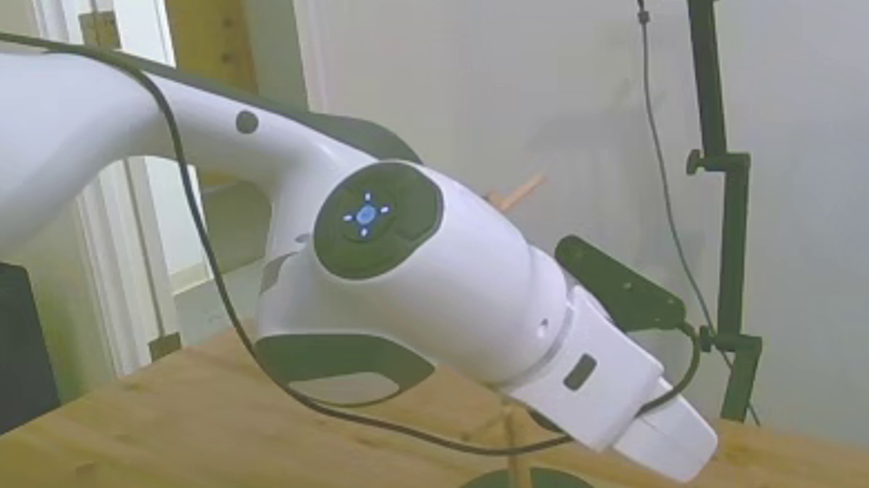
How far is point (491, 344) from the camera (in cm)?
46.9
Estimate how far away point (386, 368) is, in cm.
47.2
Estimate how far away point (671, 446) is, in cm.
49.0
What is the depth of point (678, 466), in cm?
49.9
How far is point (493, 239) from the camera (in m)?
0.44
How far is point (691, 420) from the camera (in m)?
0.49
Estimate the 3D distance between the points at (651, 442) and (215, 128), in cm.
30.5
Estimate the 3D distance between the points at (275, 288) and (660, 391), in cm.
22.4
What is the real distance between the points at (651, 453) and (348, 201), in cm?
22.3
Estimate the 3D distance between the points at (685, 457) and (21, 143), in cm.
39.4
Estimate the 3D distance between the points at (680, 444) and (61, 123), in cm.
37.5
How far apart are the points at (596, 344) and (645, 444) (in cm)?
6.2
